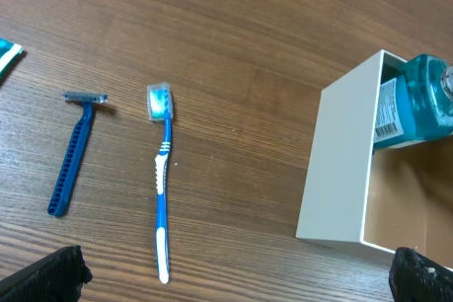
**If this image is rotated 90 degrees clockwise, would the blue razor at pixel (87, 99) end up above or below the gripper?**
above

**Which side of the blue-and-white toothbrush at pixel (160, 98), right or left from the camera's view, is nearer to the blue razor at pixel (87, 99) for a hand to reach in?**
left

**A person facing toward the camera: which side of the bottle at pixel (422, 95) is the blue-and-white toothbrush at pixel (160, 98) on for them, right or left?**
right

